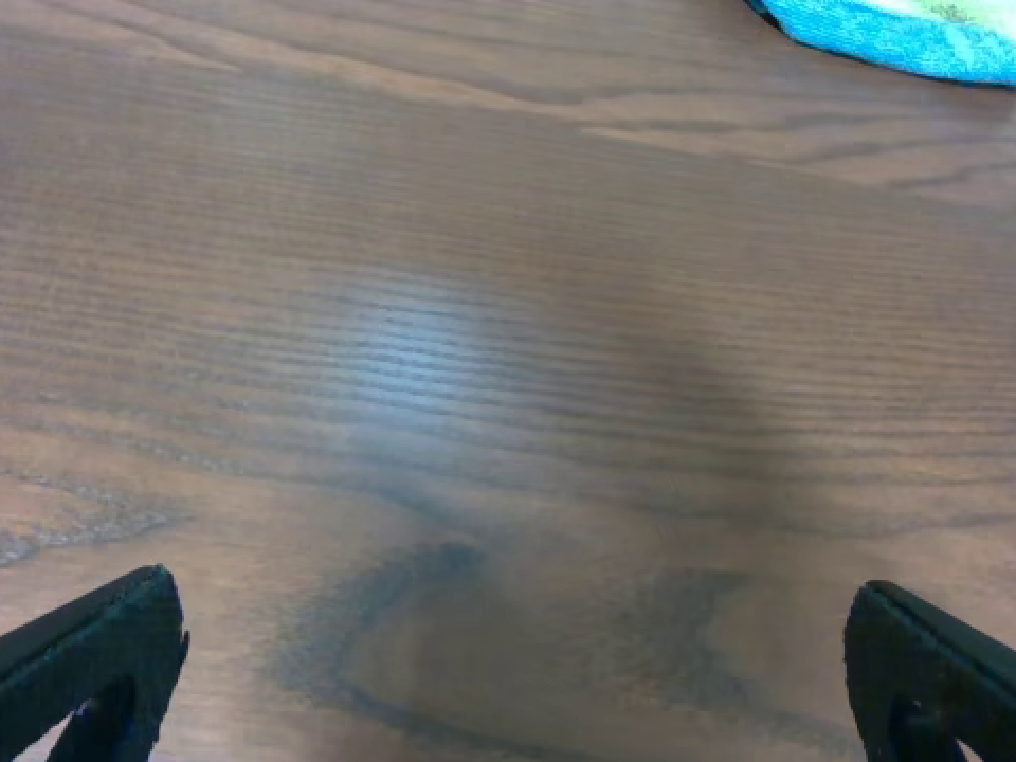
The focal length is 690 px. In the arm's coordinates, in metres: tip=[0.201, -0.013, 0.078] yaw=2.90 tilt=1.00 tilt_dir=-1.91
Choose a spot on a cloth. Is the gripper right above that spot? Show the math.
Cloth: at (968, 41)
Where the gripper would land: (452, 709)
Gap right in the picture ≈ 0.242 m
Gap up in the picture ≈ 0.308 m
Picture right, in the arm's axes = (cos(yaw), sin(yaw)) = (cos(2.90), sin(2.90)) = (-0.971, 0.239)
Picture up, in the arm's axes = (-sin(yaw), cos(yaw)) = (-0.239, -0.971)
Move = gap right × picture right + gap up × picture up = 0.242 × (-0.971, 0.239) + 0.308 × (-0.239, -0.971) = (-0.309, -0.241) m
Goal = tip + move = (0.201, -0.013) + (-0.309, -0.241) = (-0.108, -0.254) m
Length of the move = √((-0.309)² + (-0.241)²) = 0.392 m
Lined up (within 0.02 m)? 0.392 ≥ 0.02, so no
